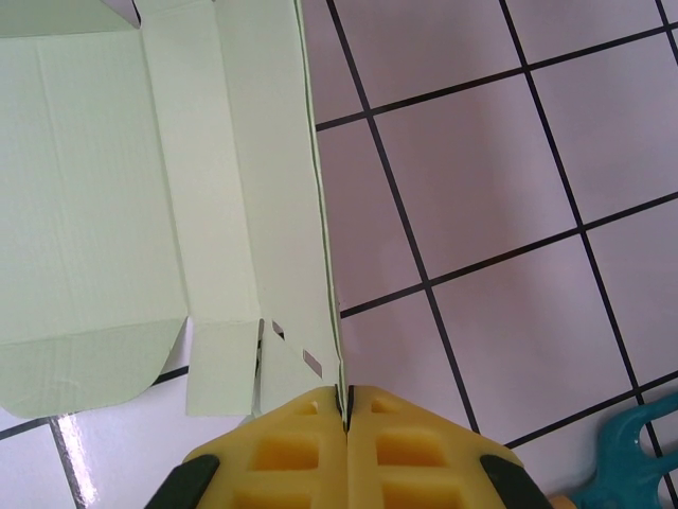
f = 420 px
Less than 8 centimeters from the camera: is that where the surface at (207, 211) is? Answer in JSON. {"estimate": false}
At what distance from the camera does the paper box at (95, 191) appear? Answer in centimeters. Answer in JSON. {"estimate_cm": 20.0}
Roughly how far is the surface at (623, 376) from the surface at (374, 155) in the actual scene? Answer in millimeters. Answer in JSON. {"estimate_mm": 193}
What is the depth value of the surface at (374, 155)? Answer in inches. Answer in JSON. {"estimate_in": 9.1}
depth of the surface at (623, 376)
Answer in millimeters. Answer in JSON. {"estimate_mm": 241}
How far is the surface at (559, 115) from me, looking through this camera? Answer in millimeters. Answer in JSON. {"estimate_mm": 245}
